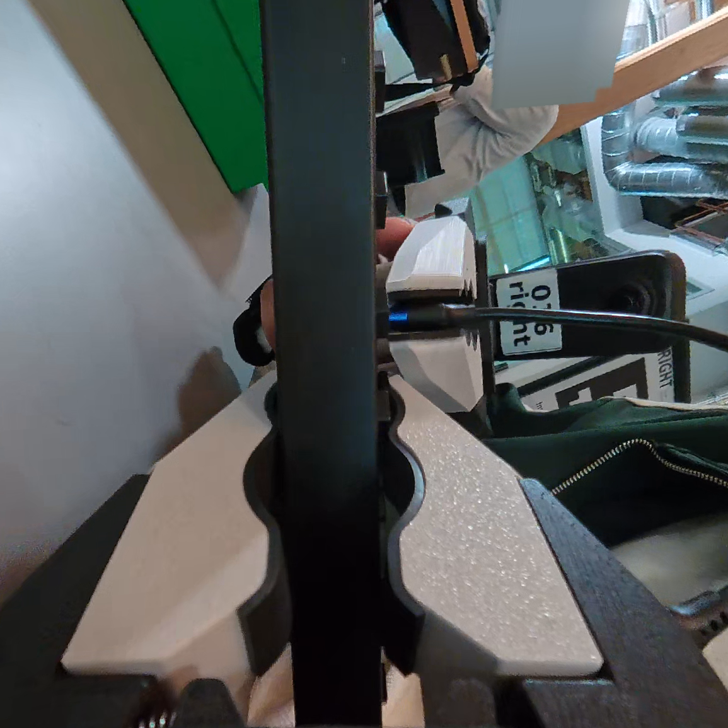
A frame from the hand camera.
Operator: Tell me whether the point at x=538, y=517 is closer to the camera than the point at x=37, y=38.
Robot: Yes.
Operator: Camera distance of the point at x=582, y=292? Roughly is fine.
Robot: Looks like 10 in.
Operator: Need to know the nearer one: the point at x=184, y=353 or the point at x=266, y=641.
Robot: That would be the point at x=266, y=641.
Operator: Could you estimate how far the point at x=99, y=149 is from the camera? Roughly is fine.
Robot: 9 in or so.
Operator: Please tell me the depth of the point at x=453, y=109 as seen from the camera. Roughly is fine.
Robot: It's about 76 in away.
